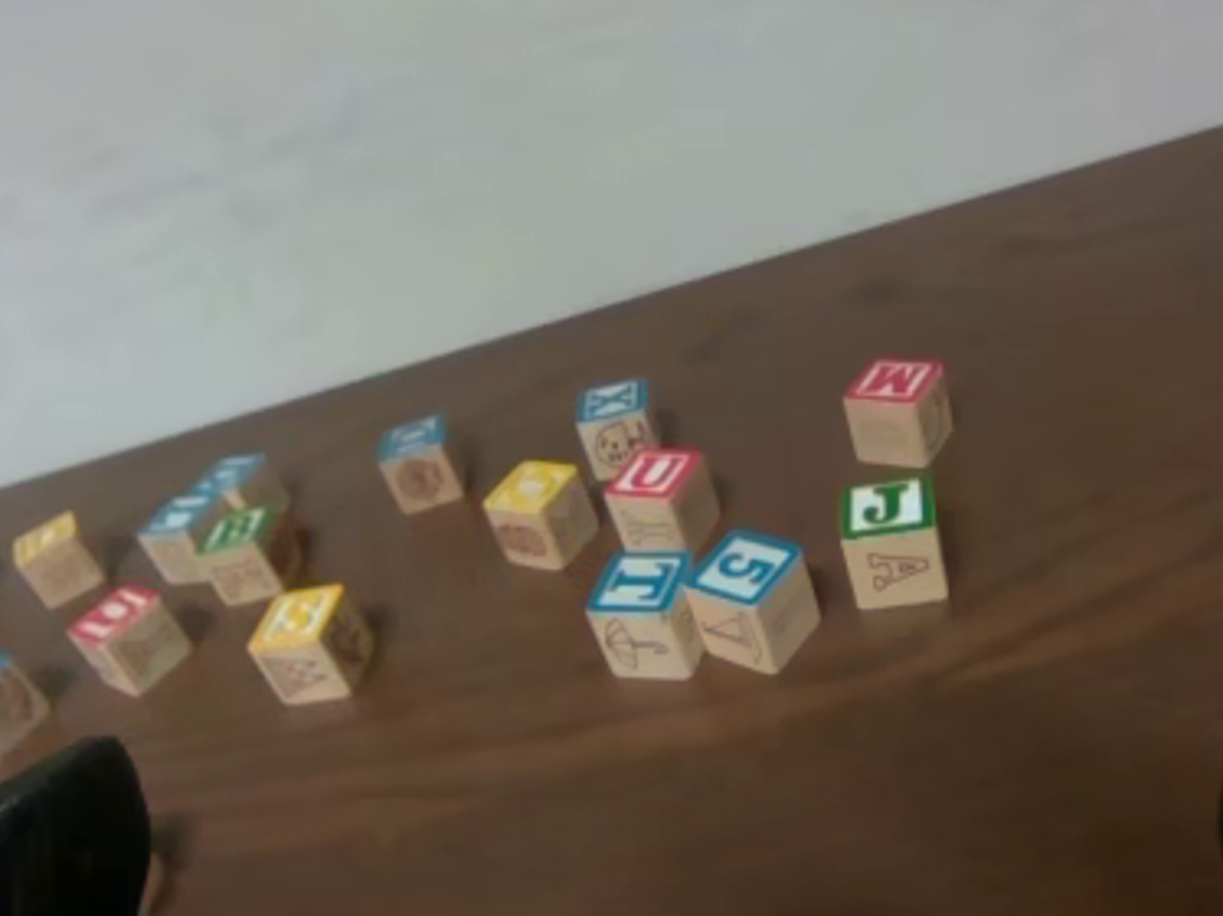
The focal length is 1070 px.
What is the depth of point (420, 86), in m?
0.559
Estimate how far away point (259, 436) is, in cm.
61.3
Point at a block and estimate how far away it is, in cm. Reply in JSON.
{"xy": [750, 587], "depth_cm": 33.0}
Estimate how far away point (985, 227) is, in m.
0.571
